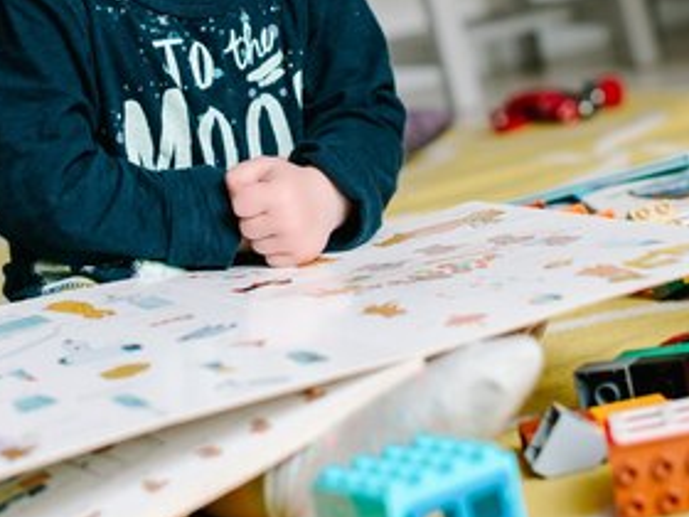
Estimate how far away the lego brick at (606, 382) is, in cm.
99.8
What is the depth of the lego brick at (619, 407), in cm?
95.4
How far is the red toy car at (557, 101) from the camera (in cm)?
234.2
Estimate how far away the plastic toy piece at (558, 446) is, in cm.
93.0
